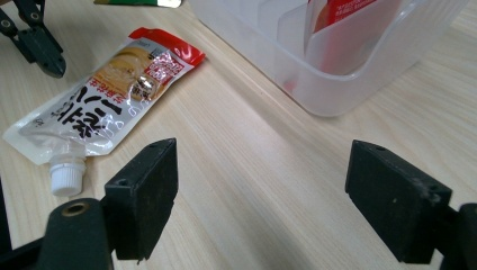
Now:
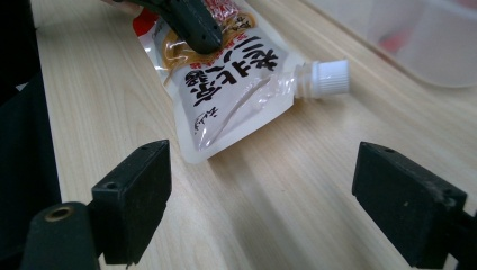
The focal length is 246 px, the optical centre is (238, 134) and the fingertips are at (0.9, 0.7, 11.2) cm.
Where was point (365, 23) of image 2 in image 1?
[272, 70]
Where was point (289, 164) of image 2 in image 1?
[214, 167]
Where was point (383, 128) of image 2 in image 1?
[283, 143]
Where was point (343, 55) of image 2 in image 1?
[261, 91]
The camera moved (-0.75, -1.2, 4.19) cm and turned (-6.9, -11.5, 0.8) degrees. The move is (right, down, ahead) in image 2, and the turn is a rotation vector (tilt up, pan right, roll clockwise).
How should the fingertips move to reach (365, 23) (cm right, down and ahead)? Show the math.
Same point in image 1: (272, 70)
Lens distortion: small
Corrected for the turn = (272, 70) rotated by (6.9, 11.5, -0.8) degrees = (326, 32)
Shift in x = 326 - 365 = -39 px
Pixels from centre = 326 - 238 = 88 px
Depth = (focal length * move right - pixels from centre * move ahead) / shift = (246 * (-0.75) - 88 * 4.19) / (-39) = (-184.5 - 368.72) / (-39) = -553.22 / (-39) = 14.2 cm
Right of the camera = (x - centre x) * depth / focal length = (365 - 238) * 14.2 / 246 = 7.3 cm
Down from the camera = (y - centre y) * depth / focal length = (23 - 134) * 14.2 / 246 = -6.4 cm
From the fingertips = (right, down, depth) - fingertips = (7.3, -6.4, 14.2) - (0.9, 0.7, 11.2) = (6.4, -7.1, 3.0) cm
Between the fingers? no
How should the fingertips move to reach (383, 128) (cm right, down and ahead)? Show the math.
Same point in image 1: (283, 143)
Lens distortion: small
Corrected for the turn = (283, 143) rotated by (6.9, 11.5, -0.8) degrees = (337, 112)
Shift in x = 337 - 383 = -46 px
Pixels from centre = 337 - 238 = 99 px
Depth = (focal length * move right - pixels from centre * move ahead) / shift = (246 * (-0.75) - 99 * 4.19) / (-46) = (-184.5 - 414.81) / (-46) = -599.31 / (-46) = 13.0 cm
Right of the camera = (x - centre x) * depth / focal length = (383 - 238) * 13.0 / 246 = 7.7 cm
Down from the camera = (y - centre y) * depth / focal length = (128 - 134) * 13.0 / 246 = -0.3 cm
From the fingertips = (right, down, depth) - fingertips = (7.7, -0.3, 13.0) - (0.9, 0.7, 11.2) = (6.8, -1.0, 1.8) cm
Between the fingers? no
